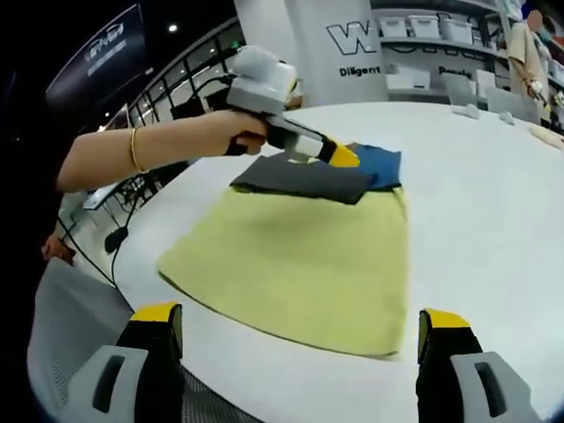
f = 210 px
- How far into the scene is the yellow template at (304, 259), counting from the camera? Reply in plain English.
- In this image, the depth of the yellow template at (304, 259) is roughly 0.236m.
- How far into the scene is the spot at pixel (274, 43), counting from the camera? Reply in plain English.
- In this image, the depth of the spot at pixel (274, 43) is roughly 1.914m.
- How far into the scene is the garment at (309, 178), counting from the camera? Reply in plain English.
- In this image, the depth of the garment at (309, 178) is roughly 0.376m.
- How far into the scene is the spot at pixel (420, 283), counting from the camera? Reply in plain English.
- In this image, the depth of the spot at pixel (420, 283) is roughly 0.161m.
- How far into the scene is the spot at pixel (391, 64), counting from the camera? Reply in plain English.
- In this image, the depth of the spot at pixel (391, 64) is roughly 1.563m.
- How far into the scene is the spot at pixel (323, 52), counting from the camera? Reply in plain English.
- In this image, the depth of the spot at pixel (323, 52) is roughly 2.001m.
